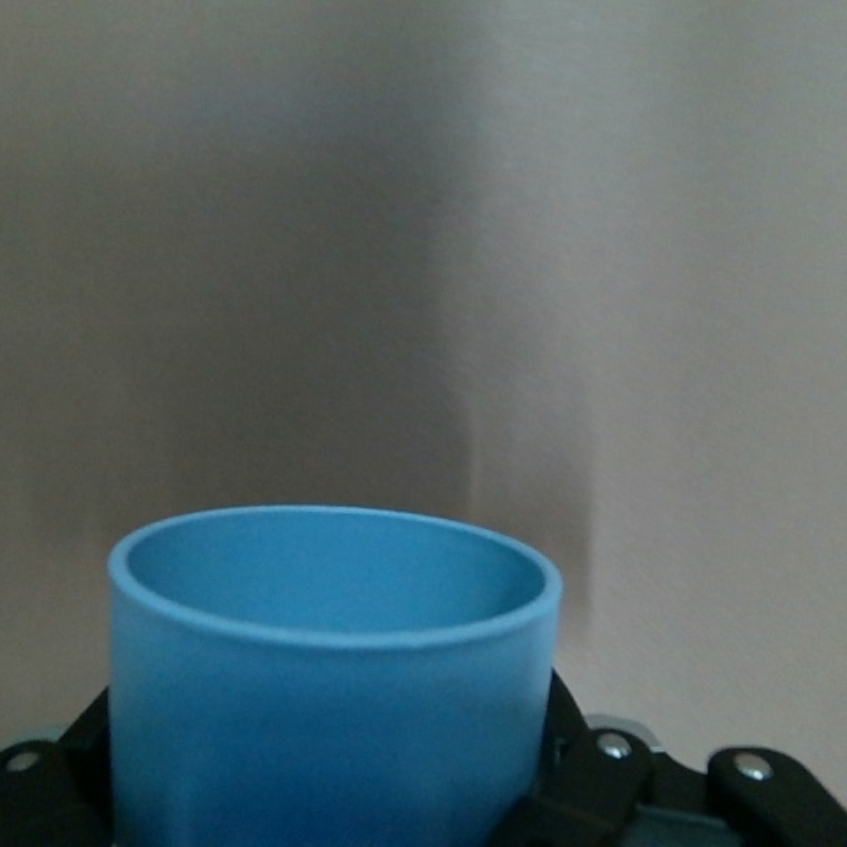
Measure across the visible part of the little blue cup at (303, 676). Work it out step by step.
True size ≈ 7.2 cm
Opposite edges: (112, 676), (549, 676)
Size in the image = 549 - 112 = 437 px
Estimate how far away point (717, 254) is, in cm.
19.0
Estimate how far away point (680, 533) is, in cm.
18.9
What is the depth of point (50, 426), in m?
0.192
